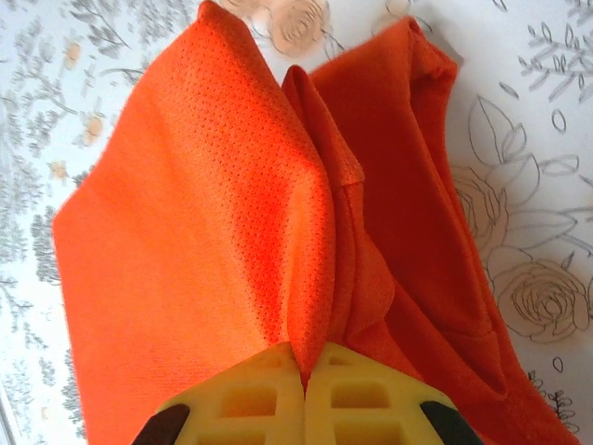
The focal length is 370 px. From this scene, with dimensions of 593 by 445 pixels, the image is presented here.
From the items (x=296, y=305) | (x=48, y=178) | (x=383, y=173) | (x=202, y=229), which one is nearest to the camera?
(x=296, y=305)

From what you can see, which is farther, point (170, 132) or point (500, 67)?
point (500, 67)

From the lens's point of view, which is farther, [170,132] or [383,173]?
[383,173]

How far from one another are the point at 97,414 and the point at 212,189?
14.4 centimetres

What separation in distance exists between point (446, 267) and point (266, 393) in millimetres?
76

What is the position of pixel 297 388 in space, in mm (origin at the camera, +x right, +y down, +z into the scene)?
(0, 31, 68)

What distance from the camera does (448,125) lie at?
0.434 ft

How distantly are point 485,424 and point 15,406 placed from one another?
0.30 m

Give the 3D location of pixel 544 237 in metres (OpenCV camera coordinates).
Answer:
(0.082, 0.005, 0.118)

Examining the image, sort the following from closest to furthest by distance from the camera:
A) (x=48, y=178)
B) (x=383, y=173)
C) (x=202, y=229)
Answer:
(x=202, y=229)
(x=383, y=173)
(x=48, y=178)

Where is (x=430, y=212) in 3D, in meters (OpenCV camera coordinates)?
(0.044, -0.003, 0.120)

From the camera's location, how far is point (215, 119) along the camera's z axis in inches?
3.33

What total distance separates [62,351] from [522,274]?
0.862 ft

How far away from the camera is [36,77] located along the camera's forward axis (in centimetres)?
25.8

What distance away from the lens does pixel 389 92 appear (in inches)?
4.73

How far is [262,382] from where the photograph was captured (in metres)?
0.07

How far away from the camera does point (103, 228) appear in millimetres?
142

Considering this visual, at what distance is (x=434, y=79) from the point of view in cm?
12.8

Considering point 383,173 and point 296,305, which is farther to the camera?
point 383,173

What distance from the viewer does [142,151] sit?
0.11 metres

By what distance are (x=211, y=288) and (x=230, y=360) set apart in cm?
2.4

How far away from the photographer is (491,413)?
0.11 metres
